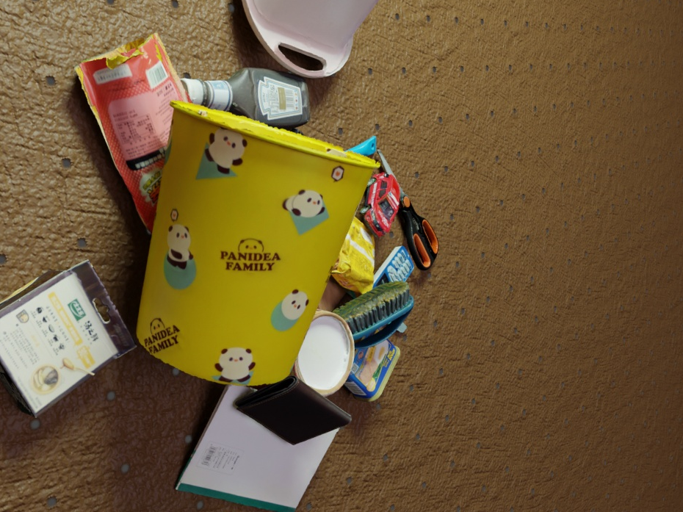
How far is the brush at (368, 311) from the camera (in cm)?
96.9
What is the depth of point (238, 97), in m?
0.854
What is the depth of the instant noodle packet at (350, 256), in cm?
98.8
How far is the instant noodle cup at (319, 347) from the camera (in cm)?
89.4
